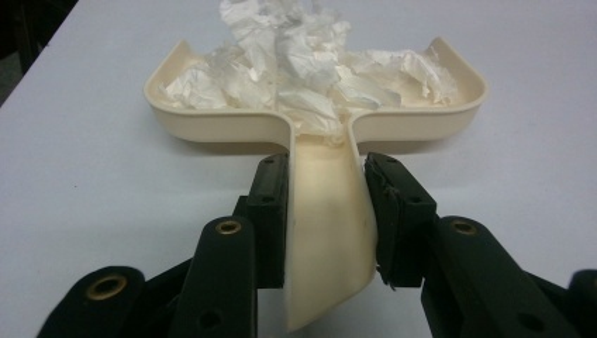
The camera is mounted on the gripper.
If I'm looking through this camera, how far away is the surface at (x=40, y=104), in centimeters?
19.0
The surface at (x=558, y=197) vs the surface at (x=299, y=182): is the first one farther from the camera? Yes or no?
Yes.
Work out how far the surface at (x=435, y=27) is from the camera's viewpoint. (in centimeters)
24.8
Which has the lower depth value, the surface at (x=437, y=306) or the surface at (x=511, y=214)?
surface at (x=437, y=306)
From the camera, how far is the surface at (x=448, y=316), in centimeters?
6.3
